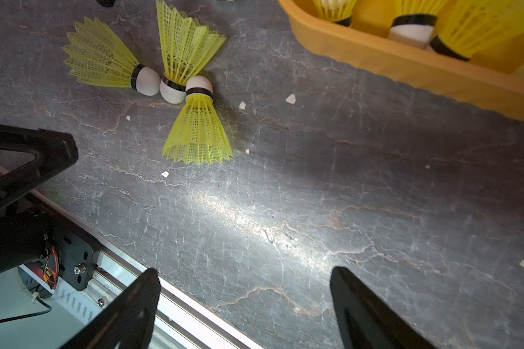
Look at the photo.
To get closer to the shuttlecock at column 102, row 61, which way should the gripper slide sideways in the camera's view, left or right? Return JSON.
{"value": "left"}
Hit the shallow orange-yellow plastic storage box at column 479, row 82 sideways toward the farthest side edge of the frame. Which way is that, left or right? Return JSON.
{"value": "left"}
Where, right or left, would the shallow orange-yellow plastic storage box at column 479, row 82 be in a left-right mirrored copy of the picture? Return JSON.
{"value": "left"}
